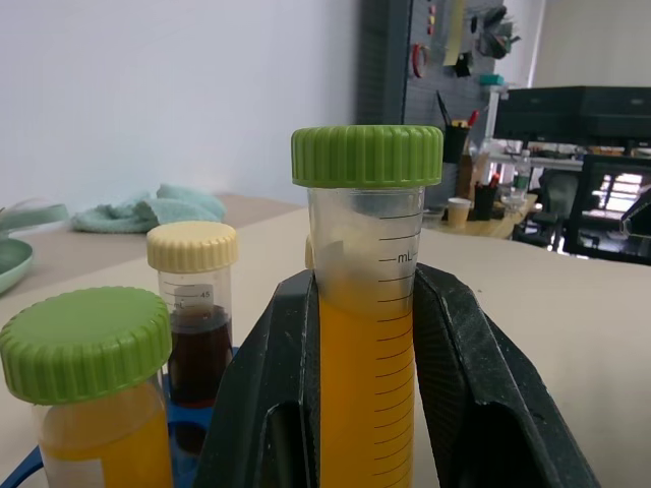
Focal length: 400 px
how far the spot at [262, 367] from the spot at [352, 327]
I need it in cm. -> 3.2 cm.
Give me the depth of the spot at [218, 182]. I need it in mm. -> 823 mm.
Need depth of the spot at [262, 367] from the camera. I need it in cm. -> 6.3 cm.
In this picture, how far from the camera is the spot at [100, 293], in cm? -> 10.9 cm.
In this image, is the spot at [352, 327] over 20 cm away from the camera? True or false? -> False.
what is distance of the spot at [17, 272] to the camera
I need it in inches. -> 14.9 in.
